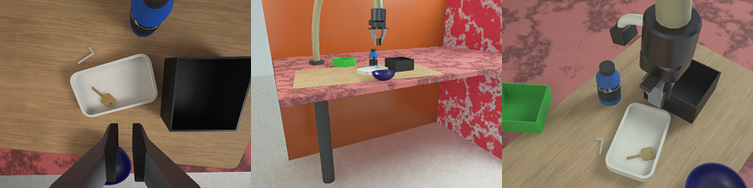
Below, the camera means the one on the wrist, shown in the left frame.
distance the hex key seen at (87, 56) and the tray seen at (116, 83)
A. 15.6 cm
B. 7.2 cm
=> B
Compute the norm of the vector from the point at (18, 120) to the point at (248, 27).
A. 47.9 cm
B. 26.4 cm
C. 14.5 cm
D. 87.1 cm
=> A
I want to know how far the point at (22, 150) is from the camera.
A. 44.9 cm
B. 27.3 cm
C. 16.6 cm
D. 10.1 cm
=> B
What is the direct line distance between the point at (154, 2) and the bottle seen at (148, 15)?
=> 2.1 cm
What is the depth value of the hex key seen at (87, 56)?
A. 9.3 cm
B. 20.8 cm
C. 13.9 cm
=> B
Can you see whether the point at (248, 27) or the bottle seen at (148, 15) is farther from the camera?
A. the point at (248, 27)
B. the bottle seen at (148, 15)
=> A
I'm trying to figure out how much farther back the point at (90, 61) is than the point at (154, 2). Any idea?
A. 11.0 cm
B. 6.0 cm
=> A
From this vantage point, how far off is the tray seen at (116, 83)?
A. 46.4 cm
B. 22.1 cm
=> B
